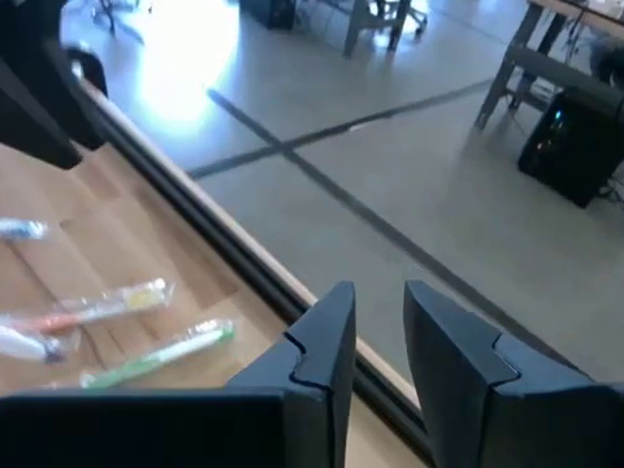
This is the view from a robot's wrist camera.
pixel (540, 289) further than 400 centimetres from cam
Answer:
no
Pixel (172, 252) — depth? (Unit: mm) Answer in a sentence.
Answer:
From where the picture was taken, pixel (172, 252) is about 413 millimetres away.
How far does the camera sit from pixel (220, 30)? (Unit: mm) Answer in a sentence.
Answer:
Looking through the camera, pixel (220, 30) is about 3133 millimetres away.
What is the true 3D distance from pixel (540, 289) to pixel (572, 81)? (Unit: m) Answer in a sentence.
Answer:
The distance from pixel (540, 289) to pixel (572, 81) is 1.232 metres.
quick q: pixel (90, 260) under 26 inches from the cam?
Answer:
yes
